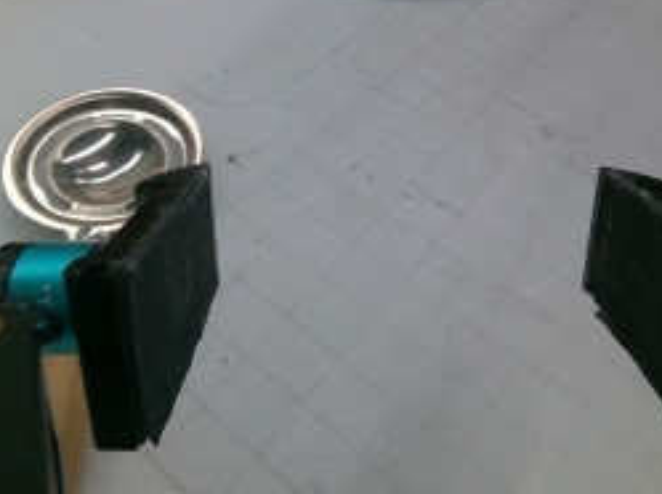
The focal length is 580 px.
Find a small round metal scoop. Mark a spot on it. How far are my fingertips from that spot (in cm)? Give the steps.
Where the fingertips would meet: at (398, 206), depth ≈ 11.2 cm
Small round metal scoop: at (112, 136), depth ≈ 22.9 cm
Forward = object depth − fingertip depth = 22.9 − 11.2 = 11.7 cm
Right of the fingertips ≈ -10.3 cm
Down from the fingertips ≈ -2.1 cm
Total distance = √(forward² + right² + down²) = √(11.7² + (-10.3)² + (-2.1)²) = 15.7 cm
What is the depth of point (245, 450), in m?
0.169
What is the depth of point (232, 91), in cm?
27.1
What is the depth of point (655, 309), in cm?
8.5
